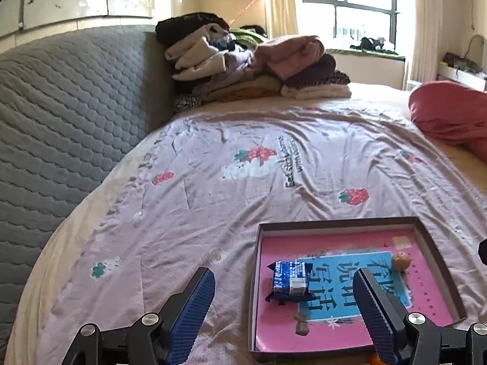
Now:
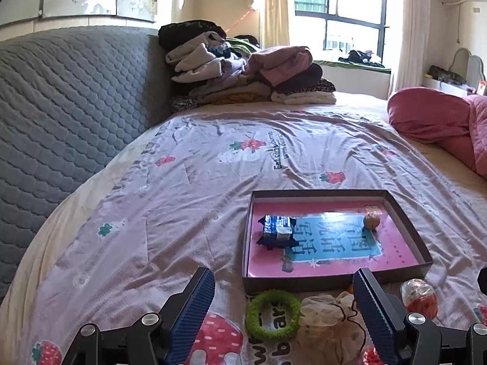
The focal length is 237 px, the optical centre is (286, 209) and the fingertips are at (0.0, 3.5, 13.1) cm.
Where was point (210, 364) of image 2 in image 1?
out of view
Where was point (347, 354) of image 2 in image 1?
out of view
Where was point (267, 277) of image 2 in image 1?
[278, 343]
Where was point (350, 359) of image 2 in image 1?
out of view
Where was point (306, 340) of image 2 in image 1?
out of view
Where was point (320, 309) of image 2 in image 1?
out of view
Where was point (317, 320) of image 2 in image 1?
out of view
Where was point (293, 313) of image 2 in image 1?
out of view
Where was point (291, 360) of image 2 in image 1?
out of view
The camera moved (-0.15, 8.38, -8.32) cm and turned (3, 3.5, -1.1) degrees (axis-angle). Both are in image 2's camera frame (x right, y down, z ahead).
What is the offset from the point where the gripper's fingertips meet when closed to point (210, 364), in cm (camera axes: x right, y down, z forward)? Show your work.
In image 1: out of view, so can't triangulate
Depth ≈ 23.0 cm
Right of the camera ≈ -9.1 cm
Down from the camera ≈ 18.7 cm
From the fingertips = (right, down, depth) - fingertips = (-9.1, 18.7, 23.0) - (0.0, 3.5, 13.1) = (-9.1, 15.2, 9.9) cm
If I closed now, would that point be between the fingertips? no
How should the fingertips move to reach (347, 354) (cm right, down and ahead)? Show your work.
In image 1: out of view, so can't triangulate
Depth ≈ 23.1 cm
Right of the camera ≈ 7.1 cm
Down from the camera ≈ 16.9 cm
From the fingertips = (right, down, depth) - fingertips = (7.1, 16.9, 23.1) - (0.0, 3.5, 13.1) = (7.1, 13.4, 10.0) cm
If I closed now, would that point be between the fingertips? no
